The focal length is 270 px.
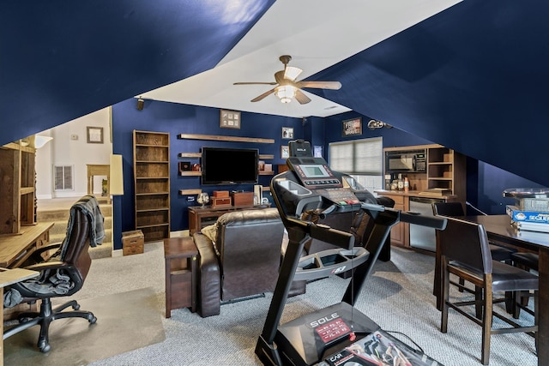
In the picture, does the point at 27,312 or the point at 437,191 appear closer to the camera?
the point at 27,312

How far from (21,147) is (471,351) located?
4.30 meters

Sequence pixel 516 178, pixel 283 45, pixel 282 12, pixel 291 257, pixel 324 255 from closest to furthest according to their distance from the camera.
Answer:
pixel 291 257, pixel 324 255, pixel 282 12, pixel 283 45, pixel 516 178

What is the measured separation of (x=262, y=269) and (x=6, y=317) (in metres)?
2.32

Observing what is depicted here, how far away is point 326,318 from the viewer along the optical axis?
6.06 ft

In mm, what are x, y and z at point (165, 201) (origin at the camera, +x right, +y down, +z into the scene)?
(-2159, 356, 5250)

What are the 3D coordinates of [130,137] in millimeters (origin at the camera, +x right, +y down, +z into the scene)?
(-2649, -838, 4902)

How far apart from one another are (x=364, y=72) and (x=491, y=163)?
174 centimetres

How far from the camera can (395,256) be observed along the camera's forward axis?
4176 millimetres

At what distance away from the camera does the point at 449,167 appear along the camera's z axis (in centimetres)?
454

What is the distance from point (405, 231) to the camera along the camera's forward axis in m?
4.50

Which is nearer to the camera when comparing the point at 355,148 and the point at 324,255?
the point at 324,255

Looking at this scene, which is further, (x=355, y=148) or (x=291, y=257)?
(x=355, y=148)

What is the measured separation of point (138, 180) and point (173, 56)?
3.49m

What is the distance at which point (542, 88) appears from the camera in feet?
6.21

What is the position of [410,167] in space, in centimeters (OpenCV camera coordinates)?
(251, -28, 490)

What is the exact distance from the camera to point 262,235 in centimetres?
245

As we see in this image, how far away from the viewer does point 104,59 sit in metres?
1.40

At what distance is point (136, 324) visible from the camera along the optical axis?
93.3 inches

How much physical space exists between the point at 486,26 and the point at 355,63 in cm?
159

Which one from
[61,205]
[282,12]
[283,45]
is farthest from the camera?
[61,205]

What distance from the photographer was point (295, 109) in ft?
19.7

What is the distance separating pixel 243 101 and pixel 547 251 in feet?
15.7
